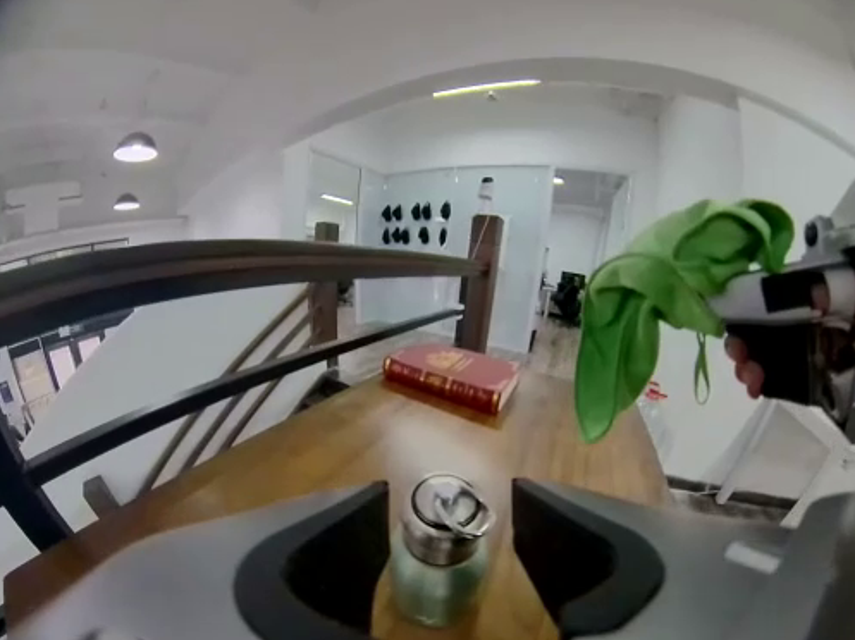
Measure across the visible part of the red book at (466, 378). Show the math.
Actual span ≈ 27.0 cm
Edges: (386, 359), (511, 390)
Span in pixels = √((511 - 386)² + (390 - 359)²) = 129 px
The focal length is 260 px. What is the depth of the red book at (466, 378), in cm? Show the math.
Depth = focal length · actual span / span in pixels = 260 · 27.0 / 129 = 54.4 cm
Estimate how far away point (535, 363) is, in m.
3.06
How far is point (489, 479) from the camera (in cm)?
31.9
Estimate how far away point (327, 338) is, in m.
2.09
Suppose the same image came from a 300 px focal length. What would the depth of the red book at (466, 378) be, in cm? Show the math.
Depth = focal length · actual span / span in pixels = 300 · 27.0 / 129 = 62.8 cm
